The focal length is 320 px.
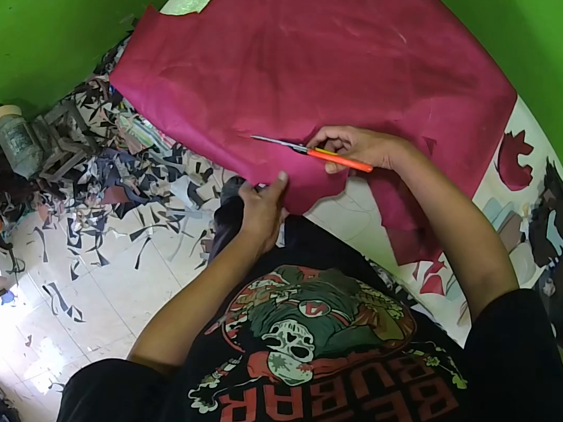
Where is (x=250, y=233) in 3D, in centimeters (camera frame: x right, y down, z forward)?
(-4.8, 3.4, 49.7)

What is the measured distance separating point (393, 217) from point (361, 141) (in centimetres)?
23.2

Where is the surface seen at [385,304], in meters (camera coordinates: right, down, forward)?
(0.125, 0.107, 0.358)

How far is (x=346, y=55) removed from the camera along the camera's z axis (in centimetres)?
58.1

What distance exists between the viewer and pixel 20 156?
2.490 ft

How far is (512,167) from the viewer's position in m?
0.658

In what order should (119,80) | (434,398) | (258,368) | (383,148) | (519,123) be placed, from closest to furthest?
(434,398) → (258,368) → (383,148) → (119,80) → (519,123)

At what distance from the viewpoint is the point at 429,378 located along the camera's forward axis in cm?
21.3

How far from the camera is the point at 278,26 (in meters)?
0.572

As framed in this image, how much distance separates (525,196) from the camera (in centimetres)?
67.2

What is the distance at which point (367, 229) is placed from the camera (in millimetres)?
662

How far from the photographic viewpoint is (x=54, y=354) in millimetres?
1453

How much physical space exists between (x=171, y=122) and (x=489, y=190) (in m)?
0.727

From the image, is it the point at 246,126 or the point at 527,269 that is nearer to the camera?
the point at 246,126

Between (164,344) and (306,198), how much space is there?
347 millimetres

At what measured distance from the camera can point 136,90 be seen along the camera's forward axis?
22.29 inches

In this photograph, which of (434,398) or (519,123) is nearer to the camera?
(434,398)

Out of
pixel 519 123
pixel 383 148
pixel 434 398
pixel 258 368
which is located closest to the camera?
pixel 434 398

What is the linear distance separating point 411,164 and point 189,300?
373 mm

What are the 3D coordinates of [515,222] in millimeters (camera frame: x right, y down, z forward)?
(621, 13, 688)

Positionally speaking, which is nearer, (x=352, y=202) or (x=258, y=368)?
(x=258, y=368)

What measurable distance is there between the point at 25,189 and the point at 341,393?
1.473m

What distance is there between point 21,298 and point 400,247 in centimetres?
192.8
